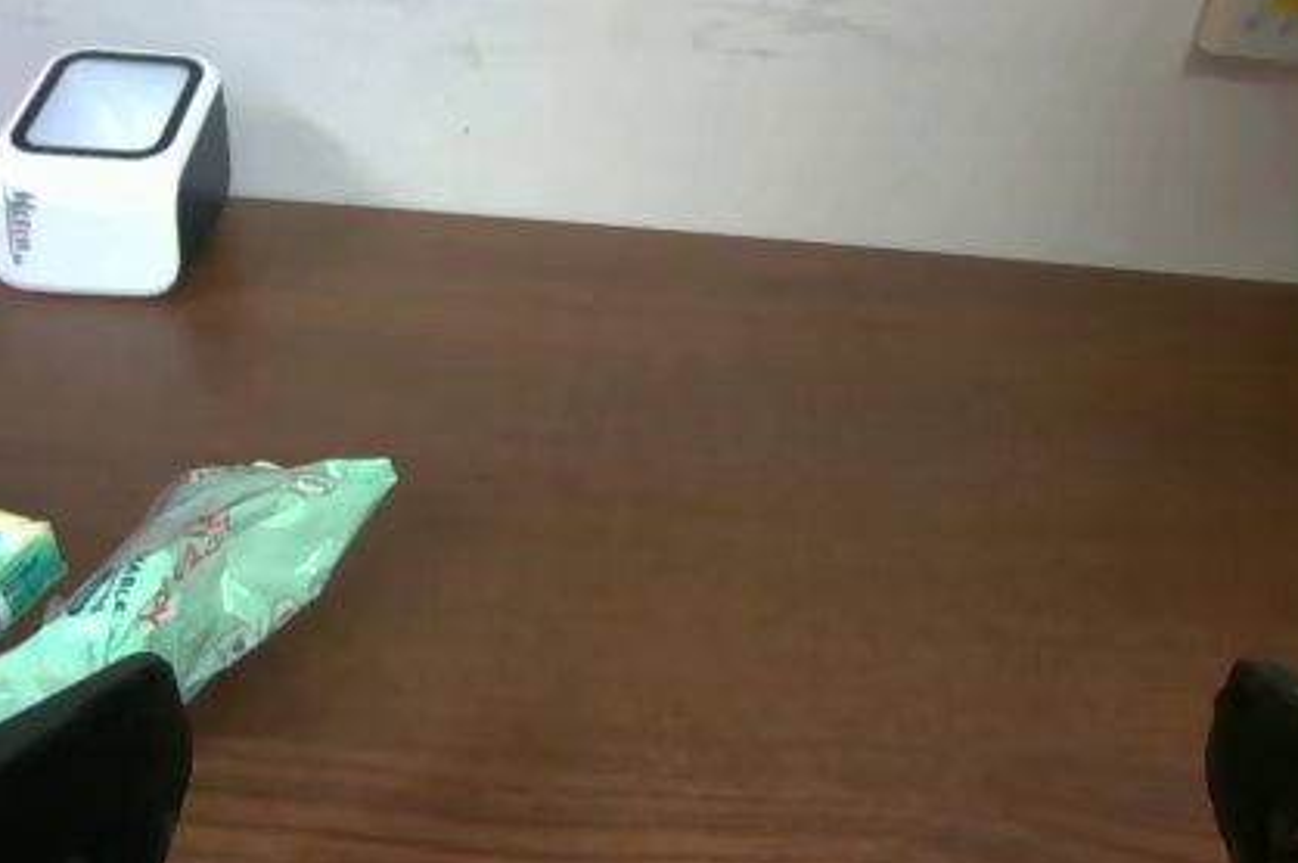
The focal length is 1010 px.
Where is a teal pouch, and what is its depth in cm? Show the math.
Position in the image: (228, 560)
Endpoints: (115, 550), (223, 666)
Apparent span = √((223 − 115)² + (666 − 550)²) = 158 px
Actual span ≈ 4.6 cm
Distance from the camera = focal length × actual span ÷ apparent span = 1010 × 4.6 ÷ 158 = 29.4 cm
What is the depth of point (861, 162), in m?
0.636
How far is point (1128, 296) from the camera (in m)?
0.633
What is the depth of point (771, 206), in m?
0.646
